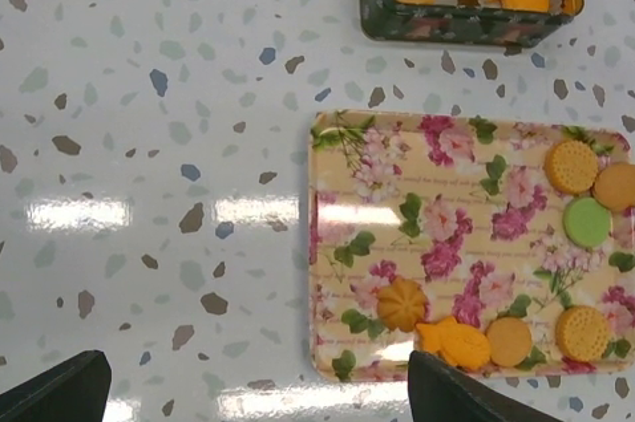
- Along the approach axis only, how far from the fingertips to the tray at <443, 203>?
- 25 cm ahead.
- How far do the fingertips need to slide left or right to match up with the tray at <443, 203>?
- Maybe 14 cm right.
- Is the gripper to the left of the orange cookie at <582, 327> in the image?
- Yes
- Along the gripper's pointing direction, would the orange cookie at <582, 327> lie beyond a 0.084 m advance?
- Yes
